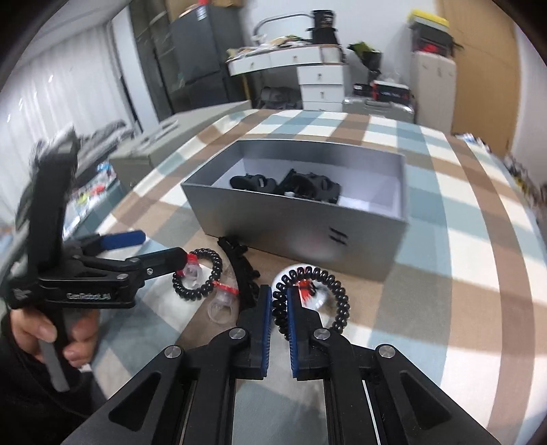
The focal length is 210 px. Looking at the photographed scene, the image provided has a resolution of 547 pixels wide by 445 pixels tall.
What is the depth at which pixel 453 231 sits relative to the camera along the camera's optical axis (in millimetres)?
167

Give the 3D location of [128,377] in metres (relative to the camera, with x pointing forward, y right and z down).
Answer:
(0.112, -0.128, 0.117)

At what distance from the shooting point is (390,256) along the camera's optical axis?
0.413 feet

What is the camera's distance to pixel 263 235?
0.17 metres

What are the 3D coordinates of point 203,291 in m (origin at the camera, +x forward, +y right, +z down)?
(0.160, -0.062, 0.044)

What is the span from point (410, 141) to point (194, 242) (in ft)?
1.33

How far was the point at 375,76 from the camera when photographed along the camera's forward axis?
1187 millimetres

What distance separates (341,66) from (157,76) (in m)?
2.09

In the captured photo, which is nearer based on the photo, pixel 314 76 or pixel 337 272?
pixel 337 272

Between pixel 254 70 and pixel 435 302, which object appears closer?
pixel 435 302

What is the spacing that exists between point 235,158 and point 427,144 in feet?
1.19

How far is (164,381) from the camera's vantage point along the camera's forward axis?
0.154 ft

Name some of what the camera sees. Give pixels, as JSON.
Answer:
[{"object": "dark refrigerator", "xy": [191, 58]}]

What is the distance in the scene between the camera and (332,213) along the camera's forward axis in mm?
123

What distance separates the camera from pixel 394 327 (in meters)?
0.12

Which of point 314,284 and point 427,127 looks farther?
point 427,127

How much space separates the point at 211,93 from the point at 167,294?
6.807 ft

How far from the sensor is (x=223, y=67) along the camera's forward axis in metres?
1.36
